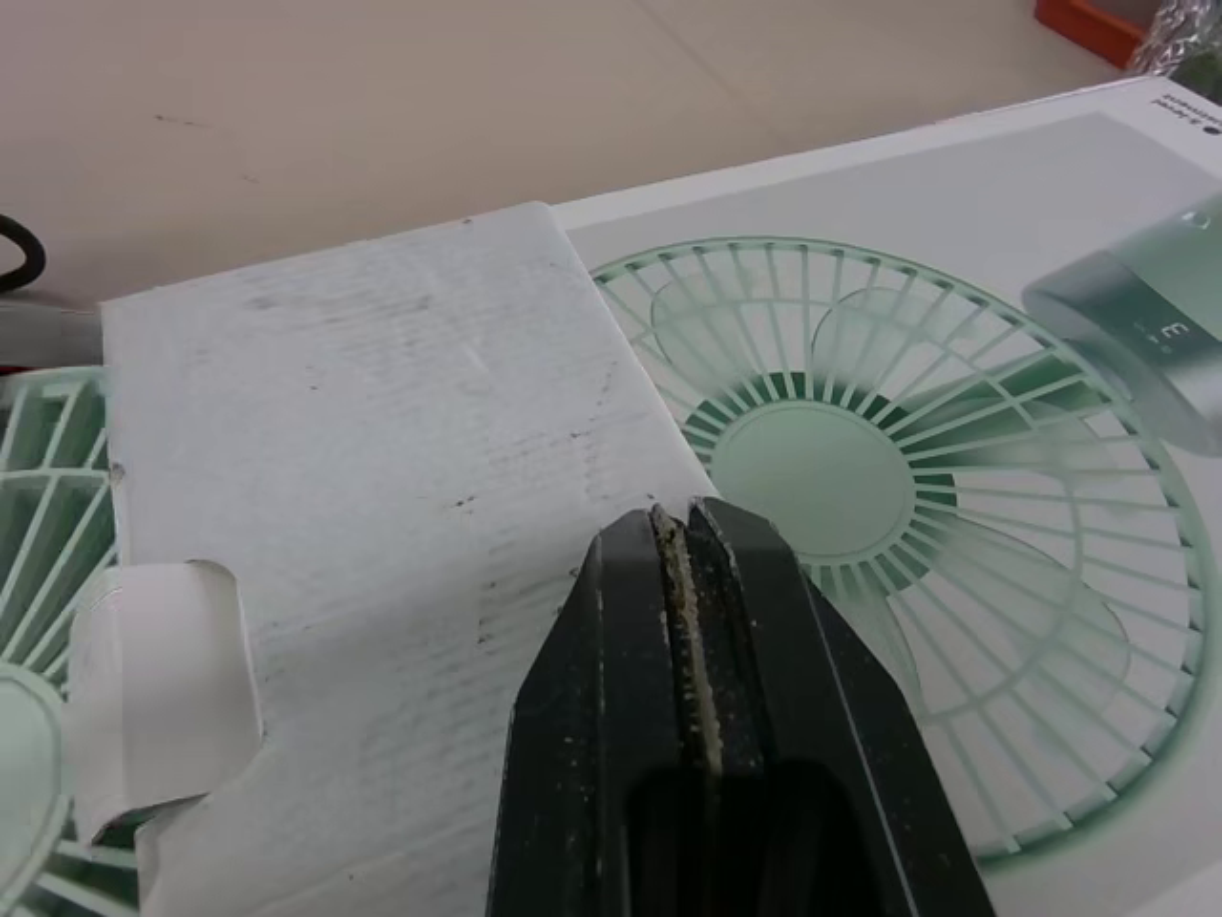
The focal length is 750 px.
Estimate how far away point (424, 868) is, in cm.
8.1
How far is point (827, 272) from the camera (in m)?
0.138
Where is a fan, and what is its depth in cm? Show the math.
Location: (974, 495)
Edges: (778, 240), (1155, 771)
Apparent size = √((1155 − 778)² + (771 − 240)²) = 651 px
True size ≈ 10.1 cm
Depth = focal length × true size ÷ apparent size = 750 × 10.1 ÷ 651 = 11.6 cm
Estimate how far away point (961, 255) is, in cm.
14.3
